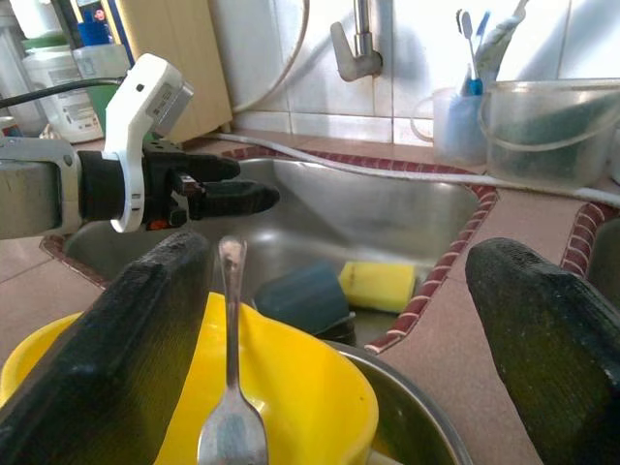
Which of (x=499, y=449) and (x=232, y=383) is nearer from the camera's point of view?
(x=232, y=383)

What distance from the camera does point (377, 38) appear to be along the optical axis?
519 mm

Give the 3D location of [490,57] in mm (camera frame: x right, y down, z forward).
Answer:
(182, -170, 391)

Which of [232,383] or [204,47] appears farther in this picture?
[204,47]

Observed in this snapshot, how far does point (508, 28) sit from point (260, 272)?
0.452m

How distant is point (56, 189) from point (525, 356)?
249 mm

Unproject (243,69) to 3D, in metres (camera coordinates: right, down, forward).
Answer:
(-0.118, -0.276, 0.684)

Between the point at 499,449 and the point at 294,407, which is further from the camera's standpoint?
the point at 499,449

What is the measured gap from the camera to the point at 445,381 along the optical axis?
20.2cm

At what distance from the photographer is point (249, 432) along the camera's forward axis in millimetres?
131

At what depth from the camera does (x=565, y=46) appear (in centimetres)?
40.4

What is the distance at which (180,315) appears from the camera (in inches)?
3.06

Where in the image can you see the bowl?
(290, 406)

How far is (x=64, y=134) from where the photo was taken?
31.46 inches

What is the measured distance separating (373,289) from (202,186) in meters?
0.292

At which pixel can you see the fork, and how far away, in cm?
[229, 388], 13.9 cm

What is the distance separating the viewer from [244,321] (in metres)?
0.165

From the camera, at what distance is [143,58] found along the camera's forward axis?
248mm

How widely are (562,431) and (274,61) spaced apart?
2.154 ft
